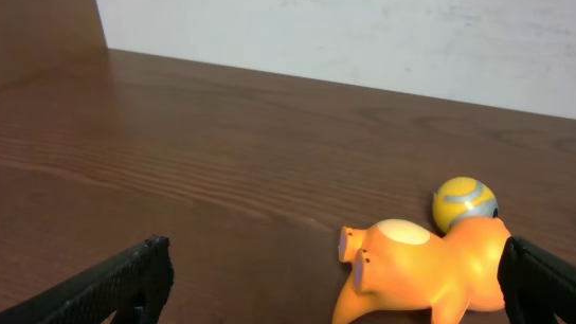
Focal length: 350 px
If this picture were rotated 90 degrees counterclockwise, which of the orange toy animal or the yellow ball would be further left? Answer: the yellow ball
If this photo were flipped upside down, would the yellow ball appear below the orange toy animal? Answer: yes
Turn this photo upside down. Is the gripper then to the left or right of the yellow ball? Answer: right
